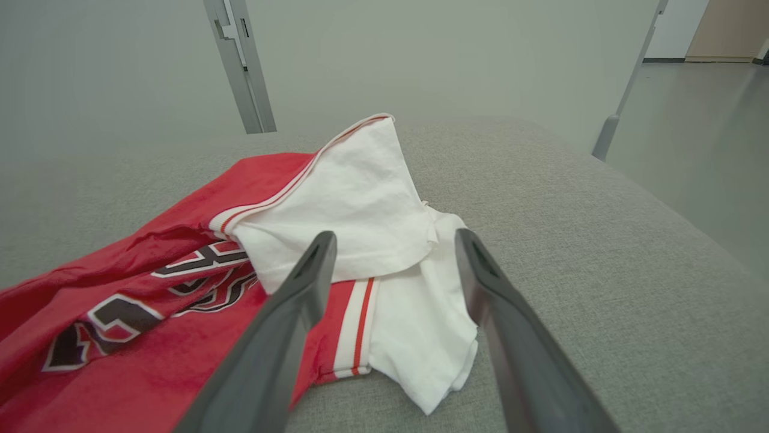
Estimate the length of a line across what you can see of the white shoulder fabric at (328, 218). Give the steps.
True span ≈ 12.8 cm
Edges: (247, 251), (413, 185)
Span in pixels = √((413 − 247)² + (251 − 185)²) = 179 px
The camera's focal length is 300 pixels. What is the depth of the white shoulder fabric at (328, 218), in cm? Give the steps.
Depth = focal length × true span ÷ span in pixels = 300 × 12.8 ÷ 179 = 21.5 cm
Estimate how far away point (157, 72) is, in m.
0.64
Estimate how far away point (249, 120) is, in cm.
73.0
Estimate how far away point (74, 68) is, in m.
0.61
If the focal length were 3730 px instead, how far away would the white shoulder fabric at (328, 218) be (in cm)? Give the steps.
Depth = focal length × true span ÷ span in pixels = 3730 × 12.8 ÷ 179 = 266.7 cm
